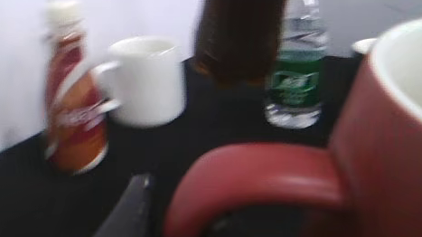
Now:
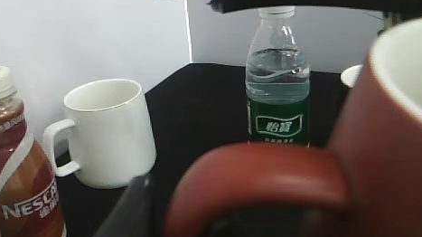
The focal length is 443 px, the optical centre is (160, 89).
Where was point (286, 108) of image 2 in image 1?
[302, 65]
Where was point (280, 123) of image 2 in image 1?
[295, 79]
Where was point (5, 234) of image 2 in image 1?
[59, 138]
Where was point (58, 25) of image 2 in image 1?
out of view
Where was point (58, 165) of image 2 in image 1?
hidden
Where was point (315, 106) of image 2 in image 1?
[332, 81]
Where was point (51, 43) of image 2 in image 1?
[100, 2]
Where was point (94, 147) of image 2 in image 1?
[132, 89]
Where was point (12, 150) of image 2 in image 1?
[71, 68]
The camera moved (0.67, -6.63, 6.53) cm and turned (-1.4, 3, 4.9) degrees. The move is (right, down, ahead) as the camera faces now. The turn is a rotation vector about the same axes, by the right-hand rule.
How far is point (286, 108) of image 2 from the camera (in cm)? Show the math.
Match in image 1: (302, 65)
Lens distortion: small
Without the rotation = (302, 65) rotated by (1.4, -3, -4.9) degrees = (274, 44)
Disparity in y = 44 − 108 = -64 px
Pixels from centre = 44 − 89 = -45 px
Depth = (focal length × move down − pixels from centre × move ahead) / disparity = (443 × (-6.63) − (-45) × 6.53) / (-64) = (-2937.09 − (-293.85)) / (-64) = -2643.24 / (-64) = 41.3 cm
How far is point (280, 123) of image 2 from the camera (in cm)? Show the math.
Match in image 1: (295, 79)
Lens distortion: small
Without the rotation = (295, 79) rotated by (1.4, -3, -4.9) degrees = (268, 58)
Disparity in y = 58 − 123 = -65 px
Pixels from centre = 58 − 89 = -31 px
Depth = (focal length × move down − pixels from centre × move ahead) / disparity = (443 × (-6.63) − (-31) × 6.53) / (-65) = (-2937.09 − (-202.43)) / (-65) = -2734.66 / (-65) = 42.1 cm
